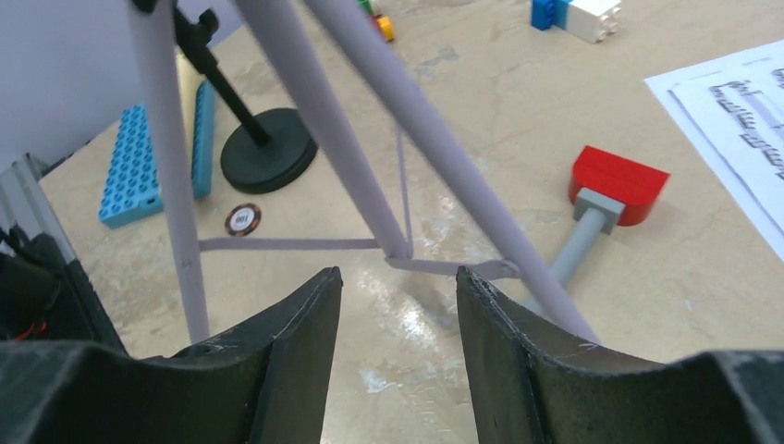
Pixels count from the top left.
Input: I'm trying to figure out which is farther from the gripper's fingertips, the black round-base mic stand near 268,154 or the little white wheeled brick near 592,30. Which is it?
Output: the little white wheeled brick
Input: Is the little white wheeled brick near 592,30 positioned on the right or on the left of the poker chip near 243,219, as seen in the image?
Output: right
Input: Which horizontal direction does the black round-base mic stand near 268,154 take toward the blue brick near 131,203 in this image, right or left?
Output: left
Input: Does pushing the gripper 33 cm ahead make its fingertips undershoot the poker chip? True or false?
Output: false
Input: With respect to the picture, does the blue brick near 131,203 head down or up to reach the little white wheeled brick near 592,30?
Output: up
